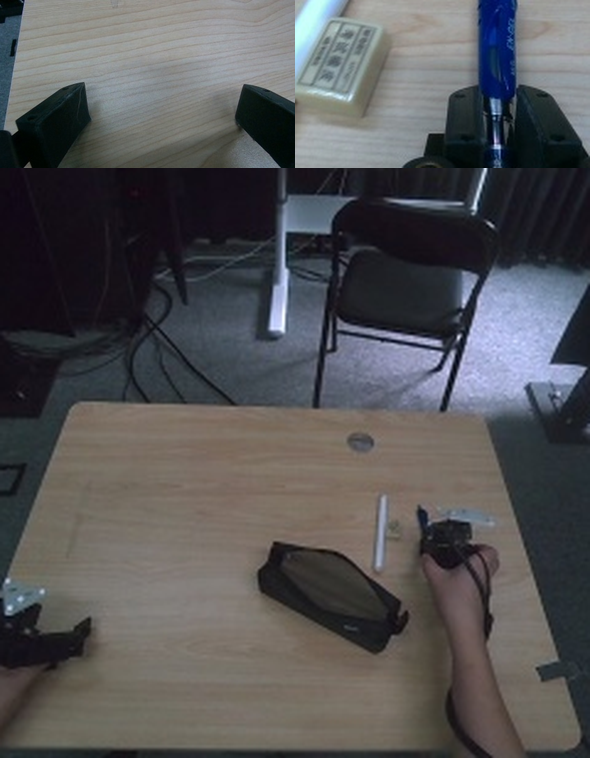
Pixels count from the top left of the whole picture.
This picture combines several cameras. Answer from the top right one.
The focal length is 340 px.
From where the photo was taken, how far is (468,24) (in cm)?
13.7

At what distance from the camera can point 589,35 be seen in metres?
0.13

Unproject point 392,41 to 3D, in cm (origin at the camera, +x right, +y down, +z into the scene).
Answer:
(-1.9, -1.6, 13.5)

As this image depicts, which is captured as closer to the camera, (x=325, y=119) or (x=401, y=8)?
(x=325, y=119)

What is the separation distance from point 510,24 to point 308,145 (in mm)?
78

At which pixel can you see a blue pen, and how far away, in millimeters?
(497, 62), 98 millimeters

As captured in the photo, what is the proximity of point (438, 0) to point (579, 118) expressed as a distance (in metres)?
0.07

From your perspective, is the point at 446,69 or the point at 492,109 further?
the point at 446,69

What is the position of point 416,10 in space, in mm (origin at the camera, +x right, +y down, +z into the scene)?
(-10, -30, 143)

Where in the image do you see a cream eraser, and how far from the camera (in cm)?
(341, 65), 11.5 cm

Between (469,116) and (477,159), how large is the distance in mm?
13

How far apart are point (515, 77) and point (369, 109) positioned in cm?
5.2

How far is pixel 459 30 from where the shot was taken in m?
0.14

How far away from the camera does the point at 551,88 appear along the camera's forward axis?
0.12 metres

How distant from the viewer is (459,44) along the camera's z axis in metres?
0.13

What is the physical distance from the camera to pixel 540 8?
138 millimetres

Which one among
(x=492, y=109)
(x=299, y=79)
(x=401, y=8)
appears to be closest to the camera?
(x=492, y=109)

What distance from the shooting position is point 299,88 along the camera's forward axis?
0.369 feet

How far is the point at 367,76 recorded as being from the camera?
117 millimetres
